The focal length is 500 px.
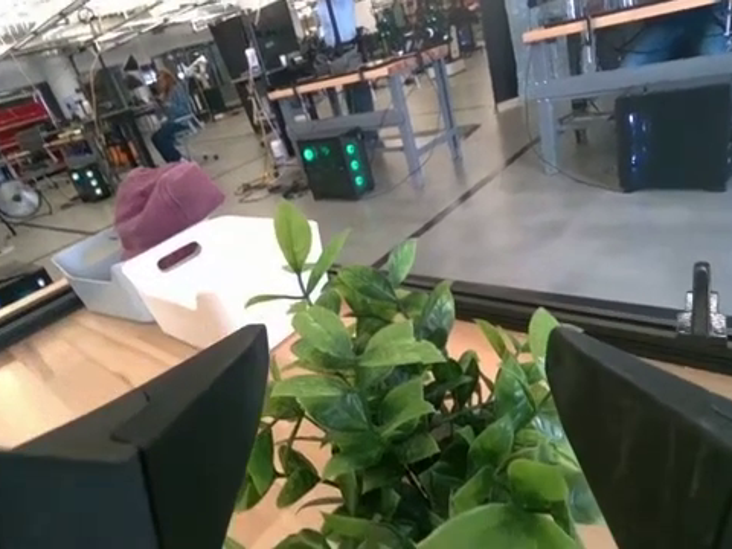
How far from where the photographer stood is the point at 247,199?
12.945 ft

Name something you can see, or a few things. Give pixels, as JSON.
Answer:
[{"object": "small potted plant", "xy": [383, 380]}]

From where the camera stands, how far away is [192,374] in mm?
80

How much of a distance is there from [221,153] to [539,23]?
2.632 meters

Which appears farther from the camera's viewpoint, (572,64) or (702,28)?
(572,64)

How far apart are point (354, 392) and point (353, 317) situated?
7.5cm

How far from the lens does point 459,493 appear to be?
0.161m

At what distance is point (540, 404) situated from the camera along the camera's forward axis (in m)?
0.187

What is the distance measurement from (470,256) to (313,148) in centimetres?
161.0

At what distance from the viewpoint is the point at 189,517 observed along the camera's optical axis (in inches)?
2.78

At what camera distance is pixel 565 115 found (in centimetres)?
299.0

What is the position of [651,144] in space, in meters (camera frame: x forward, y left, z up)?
(2.362, -1.365, 0.623)

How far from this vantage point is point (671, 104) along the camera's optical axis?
2.250 metres

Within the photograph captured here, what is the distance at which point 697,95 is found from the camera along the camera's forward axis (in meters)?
2.175

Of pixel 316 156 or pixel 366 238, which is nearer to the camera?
pixel 366 238

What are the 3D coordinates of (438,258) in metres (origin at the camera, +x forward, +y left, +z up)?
(2.400, -0.348, 0.078)

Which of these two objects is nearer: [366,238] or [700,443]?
[700,443]

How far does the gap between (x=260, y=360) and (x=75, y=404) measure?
1.478ft
